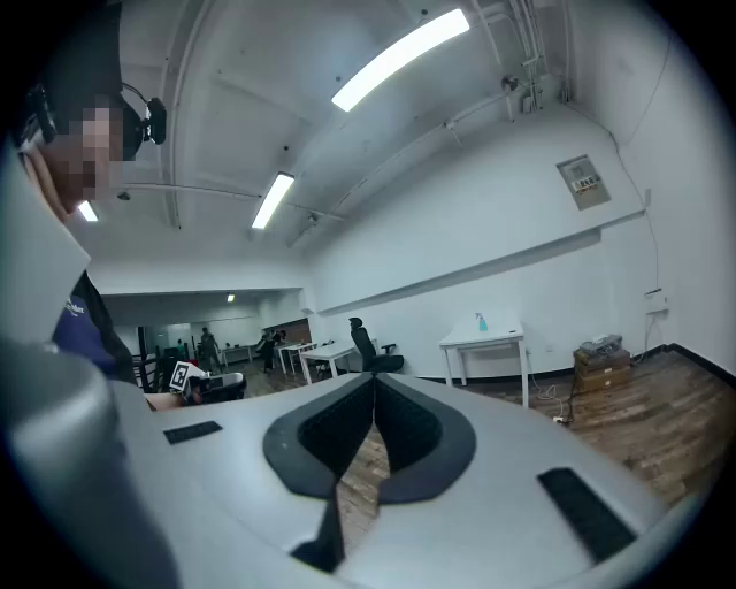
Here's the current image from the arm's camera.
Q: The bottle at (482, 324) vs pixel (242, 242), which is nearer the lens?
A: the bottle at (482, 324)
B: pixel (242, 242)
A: A
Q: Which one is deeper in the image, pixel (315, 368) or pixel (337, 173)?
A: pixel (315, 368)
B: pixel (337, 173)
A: A
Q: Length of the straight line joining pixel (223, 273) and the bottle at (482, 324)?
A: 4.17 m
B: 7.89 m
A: A
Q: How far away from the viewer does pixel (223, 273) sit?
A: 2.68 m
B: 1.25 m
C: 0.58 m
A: A
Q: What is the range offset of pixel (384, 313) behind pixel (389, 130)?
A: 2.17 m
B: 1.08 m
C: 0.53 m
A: B
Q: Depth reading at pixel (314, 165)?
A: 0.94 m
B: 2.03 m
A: B
